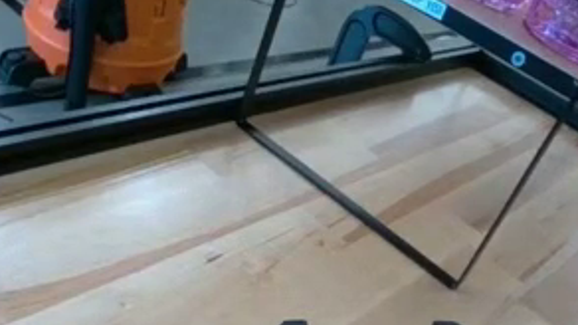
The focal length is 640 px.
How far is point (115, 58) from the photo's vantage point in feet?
6.599

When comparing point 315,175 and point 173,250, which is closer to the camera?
point 173,250

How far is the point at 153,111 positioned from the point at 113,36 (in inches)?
63.67

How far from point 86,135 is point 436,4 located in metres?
0.217

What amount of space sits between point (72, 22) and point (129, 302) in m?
1.744

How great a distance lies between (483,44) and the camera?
35.5cm

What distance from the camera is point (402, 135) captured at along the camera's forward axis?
1.844ft

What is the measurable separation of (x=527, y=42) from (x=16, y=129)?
285mm

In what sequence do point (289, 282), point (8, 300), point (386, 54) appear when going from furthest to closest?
1. point (386, 54)
2. point (289, 282)
3. point (8, 300)

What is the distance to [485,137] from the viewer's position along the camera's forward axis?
617mm

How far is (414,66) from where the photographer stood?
67.7cm

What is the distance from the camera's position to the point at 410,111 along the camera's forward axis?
61.0 cm

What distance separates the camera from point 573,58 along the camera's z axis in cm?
34.6

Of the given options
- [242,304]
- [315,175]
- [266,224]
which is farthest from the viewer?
[315,175]

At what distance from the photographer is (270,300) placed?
0.336 m

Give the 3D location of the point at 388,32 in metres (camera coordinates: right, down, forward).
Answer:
(0.105, -0.133, 0.684)

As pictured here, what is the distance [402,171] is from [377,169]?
0.079 feet

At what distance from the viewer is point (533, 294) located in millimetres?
417

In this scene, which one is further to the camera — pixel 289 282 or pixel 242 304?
pixel 289 282

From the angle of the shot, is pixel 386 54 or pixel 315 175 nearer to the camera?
pixel 315 175

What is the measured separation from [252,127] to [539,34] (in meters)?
0.211

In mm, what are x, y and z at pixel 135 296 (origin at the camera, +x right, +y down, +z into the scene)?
(-74, 65, 311)

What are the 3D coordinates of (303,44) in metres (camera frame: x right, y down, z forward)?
(0.078, -0.570, 3.250)
